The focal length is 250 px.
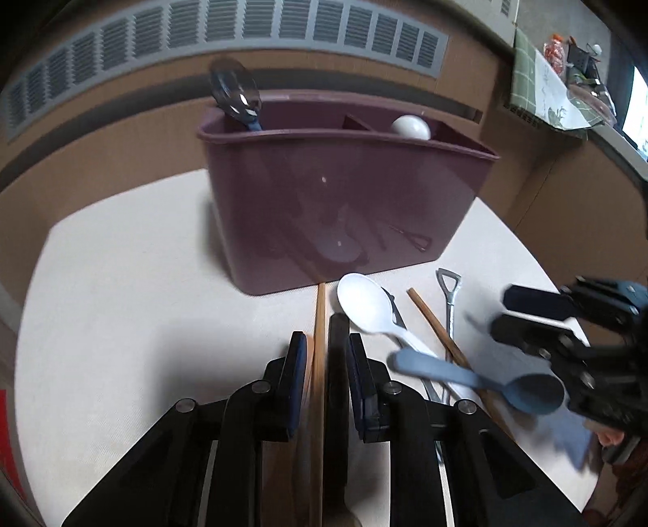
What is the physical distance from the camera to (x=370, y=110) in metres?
0.15

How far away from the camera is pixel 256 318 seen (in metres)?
0.15

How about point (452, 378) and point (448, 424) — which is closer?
point (448, 424)

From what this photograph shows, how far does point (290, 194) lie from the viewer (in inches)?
3.99

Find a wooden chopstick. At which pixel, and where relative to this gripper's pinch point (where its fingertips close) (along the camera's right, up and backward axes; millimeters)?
(320,324), offset (-3, 4, -20)

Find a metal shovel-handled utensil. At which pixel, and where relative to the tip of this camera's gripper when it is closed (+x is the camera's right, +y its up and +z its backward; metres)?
(450, 292), offset (0.103, 0.020, -0.056)

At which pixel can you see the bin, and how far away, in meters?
(344, 195), 0.111 meters

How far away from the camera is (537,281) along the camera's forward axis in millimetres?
216

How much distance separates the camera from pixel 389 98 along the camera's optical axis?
273 mm

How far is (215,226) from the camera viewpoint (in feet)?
0.65

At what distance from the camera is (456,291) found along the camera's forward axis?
7.35 inches

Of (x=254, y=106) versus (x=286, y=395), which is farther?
(x=254, y=106)

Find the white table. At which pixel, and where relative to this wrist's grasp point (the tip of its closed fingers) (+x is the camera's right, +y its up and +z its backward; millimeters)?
[121, 284], offset (-158, 27, -16)

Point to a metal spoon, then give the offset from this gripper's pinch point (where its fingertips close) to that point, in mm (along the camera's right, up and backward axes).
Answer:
(235, 97), offset (-48, 130, 27)

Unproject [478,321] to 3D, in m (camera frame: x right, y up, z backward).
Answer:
(0.123, -0.038, -0.171)

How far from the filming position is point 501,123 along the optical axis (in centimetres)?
35.9

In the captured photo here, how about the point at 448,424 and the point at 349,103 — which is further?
the point at 349,103

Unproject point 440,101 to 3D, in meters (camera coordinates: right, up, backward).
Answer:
(0.184, 0.274, -0.295)

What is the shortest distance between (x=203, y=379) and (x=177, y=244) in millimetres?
116

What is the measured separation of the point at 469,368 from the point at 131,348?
0.740 ft

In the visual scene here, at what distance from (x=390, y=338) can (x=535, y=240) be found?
2.690ft

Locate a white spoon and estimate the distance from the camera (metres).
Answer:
(365,304), 0.161 metres

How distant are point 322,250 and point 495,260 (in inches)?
8.07
